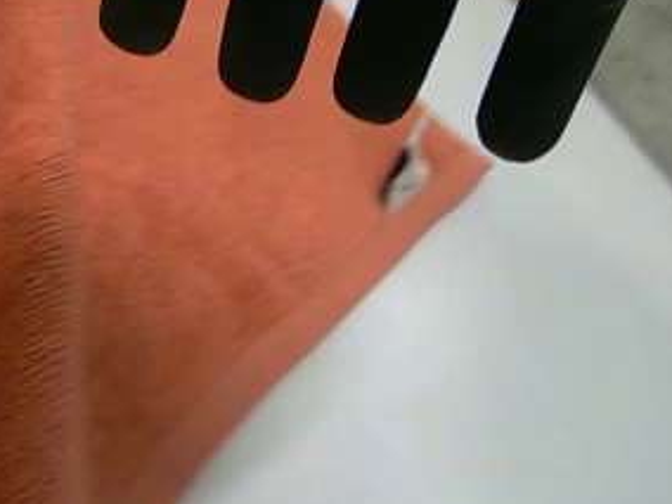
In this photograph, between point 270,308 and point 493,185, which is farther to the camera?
point 493,185

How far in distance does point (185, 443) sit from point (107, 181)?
9.2 cm

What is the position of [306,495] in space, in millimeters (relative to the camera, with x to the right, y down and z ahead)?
(-9, 70, 268)

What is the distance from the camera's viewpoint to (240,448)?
26.4 centimetres

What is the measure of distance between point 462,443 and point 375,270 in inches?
2.75

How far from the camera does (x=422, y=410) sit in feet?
1.061

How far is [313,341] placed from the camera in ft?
1.021

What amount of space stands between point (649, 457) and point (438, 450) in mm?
129

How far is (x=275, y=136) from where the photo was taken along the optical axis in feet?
1.190

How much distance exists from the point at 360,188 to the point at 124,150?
0.347 ft

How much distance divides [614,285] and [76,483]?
33.2 cm

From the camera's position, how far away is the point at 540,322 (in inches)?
16.11

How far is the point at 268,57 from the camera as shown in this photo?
0.159 meters

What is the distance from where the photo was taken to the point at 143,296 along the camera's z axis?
0.279m

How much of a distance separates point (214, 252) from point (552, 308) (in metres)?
0.178

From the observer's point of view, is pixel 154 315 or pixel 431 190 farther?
pixel 431 190

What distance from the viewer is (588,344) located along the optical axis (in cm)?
42.9

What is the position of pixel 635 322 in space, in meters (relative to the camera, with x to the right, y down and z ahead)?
(0.140, 0.034, 0.476)

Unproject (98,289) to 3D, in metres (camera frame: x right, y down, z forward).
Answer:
(-0.070, 0.011, 0.269)

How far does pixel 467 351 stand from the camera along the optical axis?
36.1 cm
